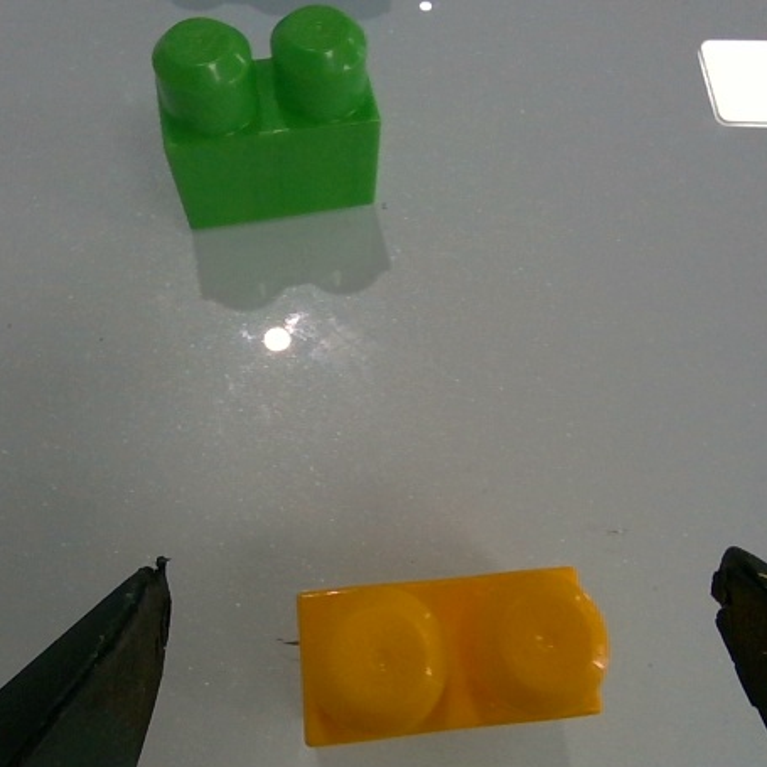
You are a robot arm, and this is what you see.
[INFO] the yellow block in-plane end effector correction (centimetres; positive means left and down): (-0.9, +3.9)
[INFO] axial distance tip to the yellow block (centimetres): 1.5
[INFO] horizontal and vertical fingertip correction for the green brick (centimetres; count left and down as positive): (+3.6, -4.6)
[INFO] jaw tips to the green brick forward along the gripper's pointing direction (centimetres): 13.3
